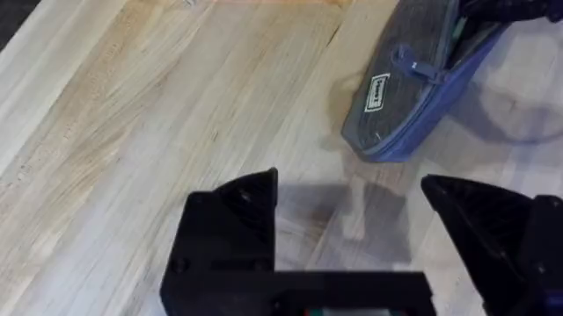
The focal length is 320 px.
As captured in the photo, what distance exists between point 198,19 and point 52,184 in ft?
0.779

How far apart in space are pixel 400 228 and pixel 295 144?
138mm

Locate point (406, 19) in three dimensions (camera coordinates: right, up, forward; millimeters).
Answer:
(121, 134, 302)

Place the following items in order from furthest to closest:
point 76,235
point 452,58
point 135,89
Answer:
1. point 135,89
2. point 76,235
3. point 452,58

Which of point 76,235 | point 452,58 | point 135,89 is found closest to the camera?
point 452,58

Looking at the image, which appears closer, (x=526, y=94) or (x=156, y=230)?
(x=156, y=230)

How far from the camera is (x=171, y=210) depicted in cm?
32.7

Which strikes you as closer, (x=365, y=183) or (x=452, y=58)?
(x=452, y=58)

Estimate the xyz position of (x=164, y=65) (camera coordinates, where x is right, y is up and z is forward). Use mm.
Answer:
(-128, 107, 357)

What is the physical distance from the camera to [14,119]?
1.128ft

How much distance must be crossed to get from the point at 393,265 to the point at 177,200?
0.228m

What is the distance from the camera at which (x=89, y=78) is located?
353mm

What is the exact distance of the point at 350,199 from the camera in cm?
33.0

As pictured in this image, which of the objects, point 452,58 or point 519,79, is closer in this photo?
point 452,58

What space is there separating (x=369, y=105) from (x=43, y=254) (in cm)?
35.2

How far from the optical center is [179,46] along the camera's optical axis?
361 millimetres

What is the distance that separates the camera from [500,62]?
1.183ft

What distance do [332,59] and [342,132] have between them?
8.7cm

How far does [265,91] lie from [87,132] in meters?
0.195

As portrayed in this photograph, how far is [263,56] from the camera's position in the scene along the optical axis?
1.180ft

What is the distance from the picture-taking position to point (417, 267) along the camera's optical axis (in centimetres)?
31.8

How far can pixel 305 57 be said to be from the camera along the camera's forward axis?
1.181 ft

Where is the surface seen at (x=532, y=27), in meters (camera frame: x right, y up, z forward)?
(0.292, 0.154, 0.369)
